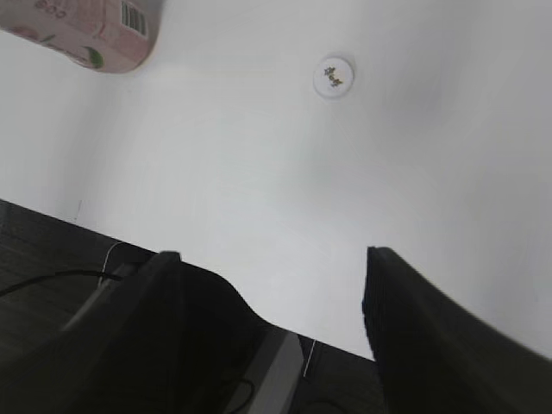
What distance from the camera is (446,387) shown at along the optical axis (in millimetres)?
69

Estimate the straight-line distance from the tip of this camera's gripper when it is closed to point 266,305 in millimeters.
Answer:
223

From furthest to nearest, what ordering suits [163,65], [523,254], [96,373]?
[163,65], [523,254], [96,373]

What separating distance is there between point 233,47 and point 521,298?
0.923 feet

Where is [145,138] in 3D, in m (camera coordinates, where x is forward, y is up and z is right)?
(0.348, 0.044, -0.109)

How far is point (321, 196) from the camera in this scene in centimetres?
32.3

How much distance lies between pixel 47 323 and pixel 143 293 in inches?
53.31

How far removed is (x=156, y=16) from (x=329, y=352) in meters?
0.969

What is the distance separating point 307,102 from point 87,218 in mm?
208

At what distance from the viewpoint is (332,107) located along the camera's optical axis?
32.0 cm

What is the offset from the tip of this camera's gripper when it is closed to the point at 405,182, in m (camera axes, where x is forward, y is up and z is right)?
(0.191, 0.032, 0.095)

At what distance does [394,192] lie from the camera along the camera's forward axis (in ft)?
1.029

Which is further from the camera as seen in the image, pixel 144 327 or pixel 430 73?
pixel 430 73

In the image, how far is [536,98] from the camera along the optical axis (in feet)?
0.968

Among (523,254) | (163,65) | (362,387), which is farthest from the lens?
(362,387)

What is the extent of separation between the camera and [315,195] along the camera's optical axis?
0.324 metres

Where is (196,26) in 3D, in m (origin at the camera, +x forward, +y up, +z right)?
(0.337, 0.131, -0.065)

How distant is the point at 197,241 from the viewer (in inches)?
13.49

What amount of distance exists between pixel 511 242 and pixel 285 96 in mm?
194

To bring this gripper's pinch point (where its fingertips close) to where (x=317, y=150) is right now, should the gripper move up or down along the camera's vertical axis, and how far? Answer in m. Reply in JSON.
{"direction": "up", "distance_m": 0.057}

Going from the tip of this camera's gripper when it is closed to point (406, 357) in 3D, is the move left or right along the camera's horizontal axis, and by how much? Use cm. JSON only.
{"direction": "right", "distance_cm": 2.8}

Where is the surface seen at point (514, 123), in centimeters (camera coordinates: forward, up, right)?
(29.8, 4.7, 16.5)

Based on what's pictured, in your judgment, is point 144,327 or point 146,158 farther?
point 146,158

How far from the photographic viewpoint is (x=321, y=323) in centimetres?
32.7

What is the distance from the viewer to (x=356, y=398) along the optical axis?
1.094 meters

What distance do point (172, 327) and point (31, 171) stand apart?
322 millimetres

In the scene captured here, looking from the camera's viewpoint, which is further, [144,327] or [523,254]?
[523,254]
